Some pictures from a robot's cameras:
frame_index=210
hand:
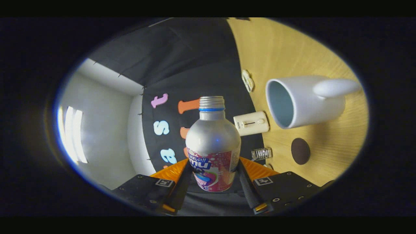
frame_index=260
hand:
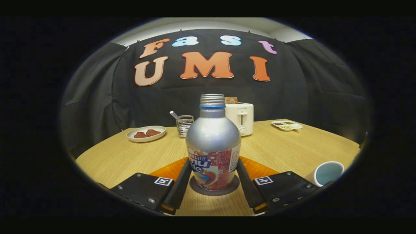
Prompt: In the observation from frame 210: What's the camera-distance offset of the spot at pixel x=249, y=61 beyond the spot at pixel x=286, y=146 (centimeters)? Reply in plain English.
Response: It's 10.7 cm farther away.

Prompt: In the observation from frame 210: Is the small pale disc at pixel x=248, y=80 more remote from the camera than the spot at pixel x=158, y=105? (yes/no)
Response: No.

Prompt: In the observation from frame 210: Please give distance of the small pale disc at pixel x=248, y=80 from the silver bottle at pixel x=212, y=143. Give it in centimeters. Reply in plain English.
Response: approx 48.3 cm

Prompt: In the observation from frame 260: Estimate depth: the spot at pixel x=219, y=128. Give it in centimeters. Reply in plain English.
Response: I'd say 10.5 cm.

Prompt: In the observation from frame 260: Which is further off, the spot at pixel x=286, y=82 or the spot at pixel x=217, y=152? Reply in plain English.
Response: The more distant is the spot at pixel x=286, y=82.

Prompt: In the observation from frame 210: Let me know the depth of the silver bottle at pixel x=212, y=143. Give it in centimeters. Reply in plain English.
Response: Roughly 9.9 cm.

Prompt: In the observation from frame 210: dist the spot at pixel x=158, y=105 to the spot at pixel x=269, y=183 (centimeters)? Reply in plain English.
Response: Best guess: 112.2 cm.

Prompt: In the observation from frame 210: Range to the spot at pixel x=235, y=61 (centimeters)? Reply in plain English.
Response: 75.9 cm, roughly.

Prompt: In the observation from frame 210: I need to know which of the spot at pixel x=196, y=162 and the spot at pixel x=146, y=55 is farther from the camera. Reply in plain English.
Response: The spot at pixel x=146, y=55, I'd say.

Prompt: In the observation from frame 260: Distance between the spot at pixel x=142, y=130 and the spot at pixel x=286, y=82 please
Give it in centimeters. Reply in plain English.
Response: About 106.7 cm.

